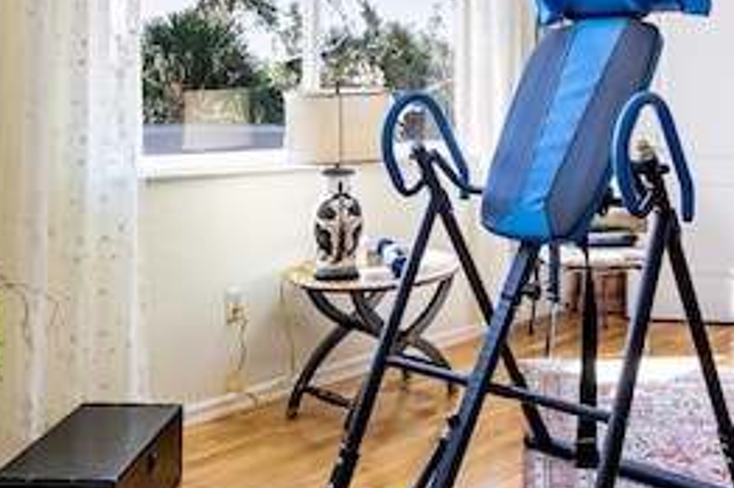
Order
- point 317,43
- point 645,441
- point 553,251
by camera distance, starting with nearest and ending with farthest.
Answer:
1. point 553,251
2. point 645,441
3. point 317,43

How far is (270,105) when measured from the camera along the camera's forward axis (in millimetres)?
3494

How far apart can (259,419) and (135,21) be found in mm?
1502

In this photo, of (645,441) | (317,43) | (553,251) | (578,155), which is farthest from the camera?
(317,43)

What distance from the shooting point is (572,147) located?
1957 millimetres

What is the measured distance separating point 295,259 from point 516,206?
64.4 inches

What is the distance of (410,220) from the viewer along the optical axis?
394 cm

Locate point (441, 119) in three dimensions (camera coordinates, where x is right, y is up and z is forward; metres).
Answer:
(0.20, 0.34, 2.25)

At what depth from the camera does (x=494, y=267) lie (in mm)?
4306

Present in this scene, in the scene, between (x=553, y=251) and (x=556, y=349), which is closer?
(x=553, y=251)

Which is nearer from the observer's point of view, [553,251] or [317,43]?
[553,251]

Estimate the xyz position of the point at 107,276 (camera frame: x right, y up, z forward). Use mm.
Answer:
(-830, -89, 2899)

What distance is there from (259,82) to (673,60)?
228 cm

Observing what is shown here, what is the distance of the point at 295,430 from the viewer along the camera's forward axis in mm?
3198

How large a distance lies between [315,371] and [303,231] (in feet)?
1.84

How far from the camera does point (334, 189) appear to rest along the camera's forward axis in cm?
324

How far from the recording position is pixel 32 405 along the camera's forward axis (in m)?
2.79

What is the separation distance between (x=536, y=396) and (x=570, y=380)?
1.55 m

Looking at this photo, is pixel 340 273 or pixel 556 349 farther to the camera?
pixel 556 349

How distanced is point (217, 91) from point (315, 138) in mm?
517

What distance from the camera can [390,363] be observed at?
2.20m

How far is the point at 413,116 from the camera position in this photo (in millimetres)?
3900

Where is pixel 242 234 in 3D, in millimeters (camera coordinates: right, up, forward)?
(-465, 51, 3334)
